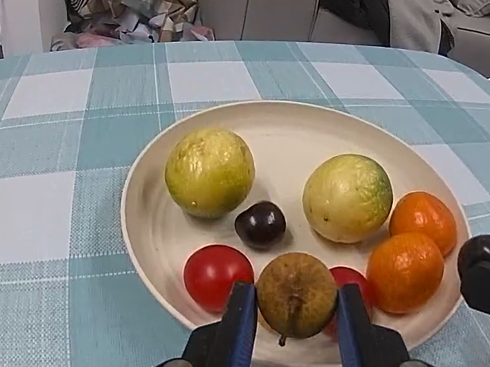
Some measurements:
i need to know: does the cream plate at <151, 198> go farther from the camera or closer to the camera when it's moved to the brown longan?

Closer

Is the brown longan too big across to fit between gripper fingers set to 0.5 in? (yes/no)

Yes

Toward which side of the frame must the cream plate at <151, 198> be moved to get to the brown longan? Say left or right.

Right

